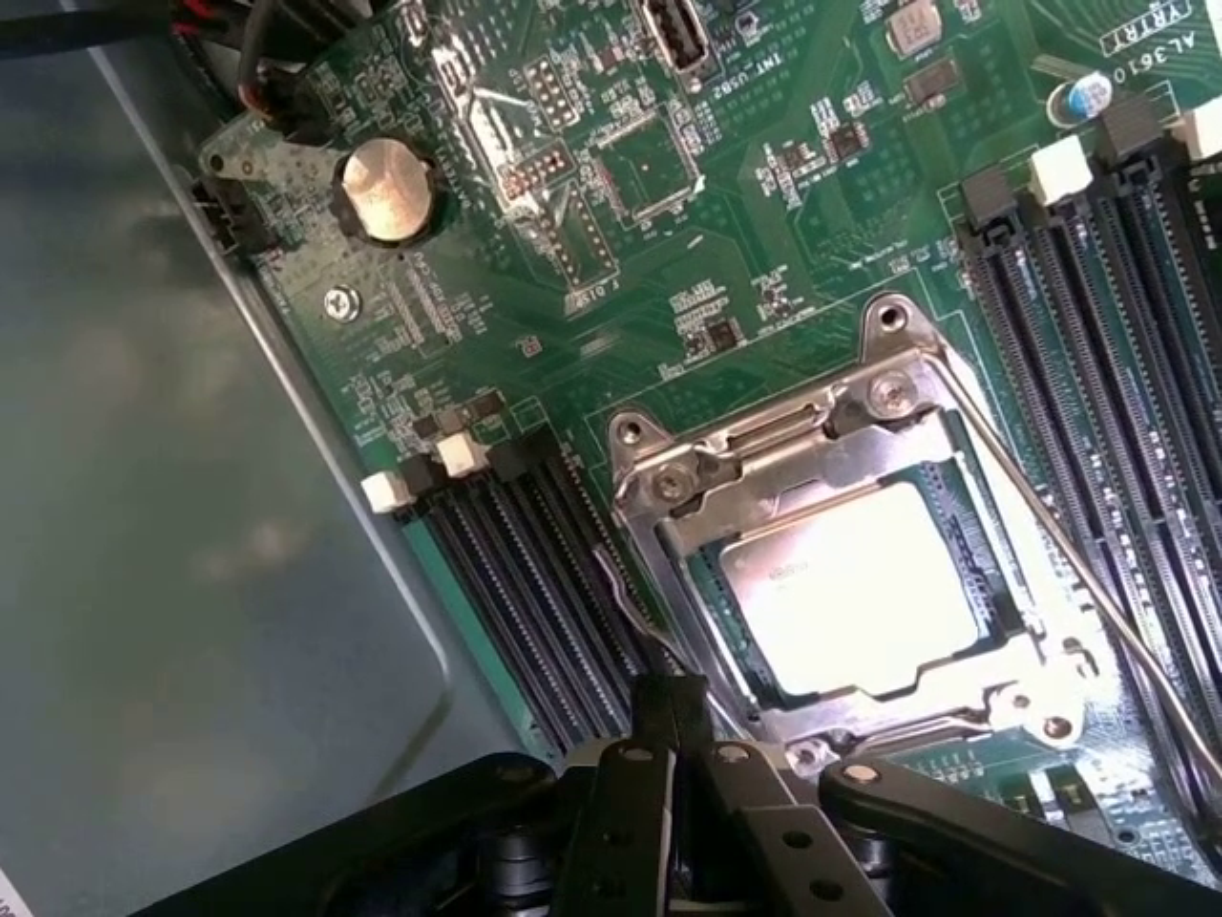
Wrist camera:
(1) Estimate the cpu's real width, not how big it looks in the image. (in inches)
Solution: 1.7
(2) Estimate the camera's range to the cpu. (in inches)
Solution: 5.9
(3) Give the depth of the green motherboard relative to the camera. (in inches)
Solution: 5.9
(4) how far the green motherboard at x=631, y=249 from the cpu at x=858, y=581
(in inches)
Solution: 3.2
